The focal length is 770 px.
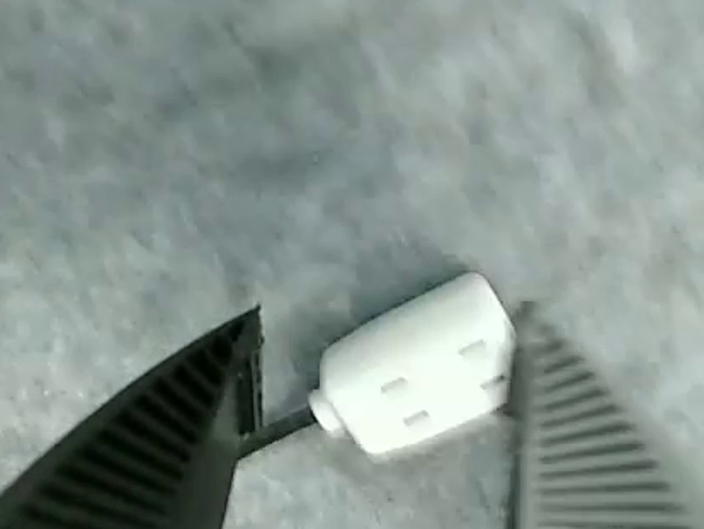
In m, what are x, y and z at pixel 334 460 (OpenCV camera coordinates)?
(-0.005, 0.055, 0.218)

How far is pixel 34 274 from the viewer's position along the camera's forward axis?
0.625 ft

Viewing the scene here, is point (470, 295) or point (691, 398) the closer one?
point (470, 295)

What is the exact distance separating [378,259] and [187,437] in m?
0.10

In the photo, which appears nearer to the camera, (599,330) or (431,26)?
(431,26)

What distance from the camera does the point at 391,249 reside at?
19.0 cm

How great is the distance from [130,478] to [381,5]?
114 mm

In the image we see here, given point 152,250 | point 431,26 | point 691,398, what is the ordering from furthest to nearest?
1. point 691,398
2. point 152,250
3. point 431,26

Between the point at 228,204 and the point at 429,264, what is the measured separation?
5.2 centimetres

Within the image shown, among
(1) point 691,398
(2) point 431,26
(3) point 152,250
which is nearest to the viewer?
(2) point 431,26

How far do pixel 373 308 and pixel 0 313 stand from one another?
0.315 ft

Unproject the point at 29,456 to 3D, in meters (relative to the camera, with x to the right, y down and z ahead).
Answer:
(-0.090, 0.054, 0.214)

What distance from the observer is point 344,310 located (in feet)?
0.65

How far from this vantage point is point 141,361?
201mm

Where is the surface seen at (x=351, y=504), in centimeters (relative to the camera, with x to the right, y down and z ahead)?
(0.0, 6.9, 22.5)

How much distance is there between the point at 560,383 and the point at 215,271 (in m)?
0.10

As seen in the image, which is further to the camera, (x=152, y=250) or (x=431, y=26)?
(x=152, y=250)

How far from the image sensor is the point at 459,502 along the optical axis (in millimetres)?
225

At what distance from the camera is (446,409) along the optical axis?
19.0 cm

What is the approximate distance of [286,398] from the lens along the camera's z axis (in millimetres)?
208

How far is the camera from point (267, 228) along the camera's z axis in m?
0.19

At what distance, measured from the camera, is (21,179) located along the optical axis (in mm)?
180

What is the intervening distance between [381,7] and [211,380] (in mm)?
93
